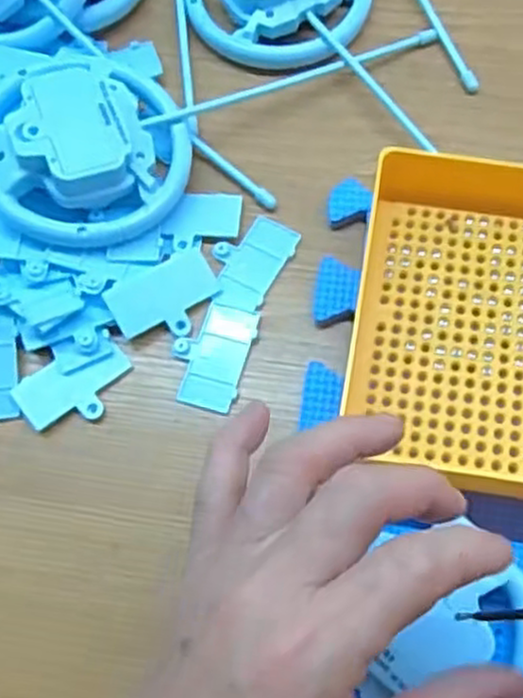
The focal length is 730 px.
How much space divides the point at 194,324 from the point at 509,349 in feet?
0.482

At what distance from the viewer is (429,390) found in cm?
31.6

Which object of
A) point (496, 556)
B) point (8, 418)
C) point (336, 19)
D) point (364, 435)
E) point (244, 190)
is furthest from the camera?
point (336, 19)

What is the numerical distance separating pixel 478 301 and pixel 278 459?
161mm

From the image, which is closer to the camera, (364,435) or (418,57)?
(364,435)

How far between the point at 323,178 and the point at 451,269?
92 millimetres

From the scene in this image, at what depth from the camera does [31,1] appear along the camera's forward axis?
41.2 centimetres

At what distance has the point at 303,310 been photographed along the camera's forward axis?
36.0 centimetres

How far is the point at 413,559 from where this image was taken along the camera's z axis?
18.6cm

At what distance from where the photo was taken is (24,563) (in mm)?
324

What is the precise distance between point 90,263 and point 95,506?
4.54 inches

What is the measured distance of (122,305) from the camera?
0.351 meters

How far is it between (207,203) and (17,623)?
0.216m

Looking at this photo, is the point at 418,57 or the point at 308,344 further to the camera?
the point at 418,57

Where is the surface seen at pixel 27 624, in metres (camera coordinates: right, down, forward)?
(-0.099, 0.119, 0.315)

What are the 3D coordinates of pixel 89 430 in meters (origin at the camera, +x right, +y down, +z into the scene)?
(-0.078, 0.038, 0.339)

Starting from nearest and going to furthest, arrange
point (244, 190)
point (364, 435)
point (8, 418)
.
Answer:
1. point (364, 435)
2. point (8, 418)
3. point (244, 190)

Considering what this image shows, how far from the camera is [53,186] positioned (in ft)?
1.168

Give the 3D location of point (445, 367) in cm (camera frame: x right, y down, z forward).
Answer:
(8.2, 0.9, 32.0)

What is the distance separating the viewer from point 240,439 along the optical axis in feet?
0.809

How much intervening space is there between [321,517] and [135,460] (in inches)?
6.08

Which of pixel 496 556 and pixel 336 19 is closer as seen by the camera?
pixel 496 556

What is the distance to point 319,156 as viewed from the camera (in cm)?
39.8
